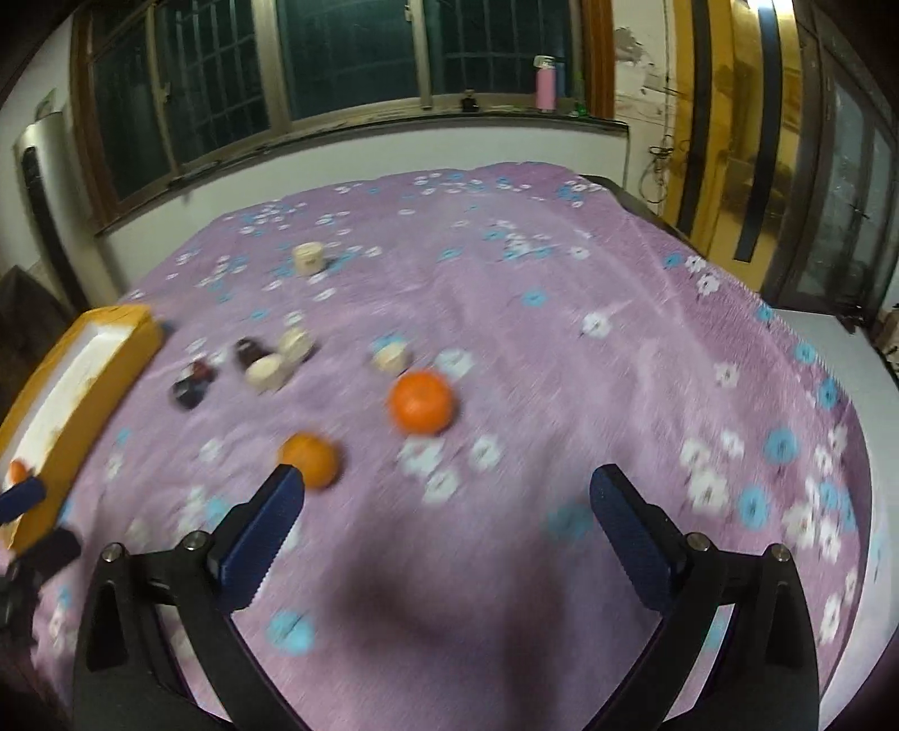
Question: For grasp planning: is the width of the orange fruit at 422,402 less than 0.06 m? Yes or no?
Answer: yes

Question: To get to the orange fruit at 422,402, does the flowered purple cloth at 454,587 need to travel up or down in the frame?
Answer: up

